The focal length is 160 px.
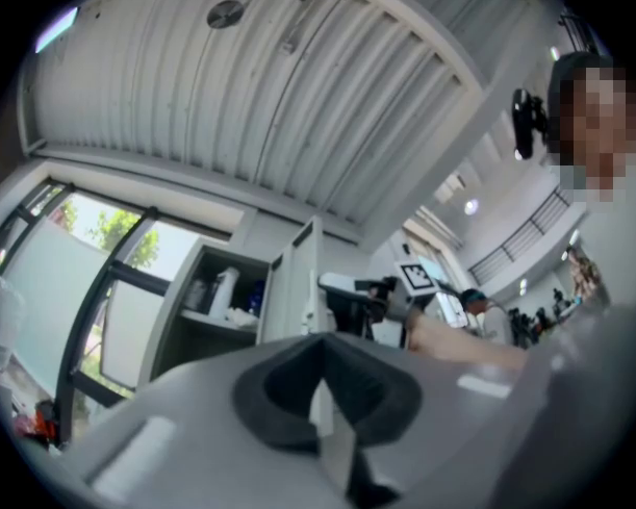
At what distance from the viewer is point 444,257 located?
4847 millimetres

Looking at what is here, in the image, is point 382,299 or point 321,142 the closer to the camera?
point 382,299

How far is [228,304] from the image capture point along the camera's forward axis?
46.0 cm

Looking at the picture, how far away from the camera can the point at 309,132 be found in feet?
3.528

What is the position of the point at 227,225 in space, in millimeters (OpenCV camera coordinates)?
(-850, -276, 1344)

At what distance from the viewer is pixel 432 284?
21.6cm

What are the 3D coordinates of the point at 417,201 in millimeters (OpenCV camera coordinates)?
(915, -492, 1257)

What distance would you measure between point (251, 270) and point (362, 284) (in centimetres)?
45.3

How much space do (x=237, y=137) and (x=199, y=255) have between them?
1.171 m

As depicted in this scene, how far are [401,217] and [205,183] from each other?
71.60 inches

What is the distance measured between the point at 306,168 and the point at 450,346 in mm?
1483

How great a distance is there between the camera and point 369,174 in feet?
4.425

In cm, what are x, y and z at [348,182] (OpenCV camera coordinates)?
(28.9, -69.3, 141.7)

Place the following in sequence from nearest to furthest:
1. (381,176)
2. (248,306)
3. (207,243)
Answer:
(207,243), (248,306), (381,176)

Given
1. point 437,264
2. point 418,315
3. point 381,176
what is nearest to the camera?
point 418,315

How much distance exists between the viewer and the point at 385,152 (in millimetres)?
1192

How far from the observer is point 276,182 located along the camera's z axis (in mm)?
1385

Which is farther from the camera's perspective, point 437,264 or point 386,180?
point 437,264

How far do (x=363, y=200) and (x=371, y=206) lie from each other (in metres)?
0.119

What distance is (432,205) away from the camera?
426.0cm

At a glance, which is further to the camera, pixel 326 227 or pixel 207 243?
pixel 326 227

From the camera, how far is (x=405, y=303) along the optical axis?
194 millimetres

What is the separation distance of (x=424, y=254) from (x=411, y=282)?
4.933 m
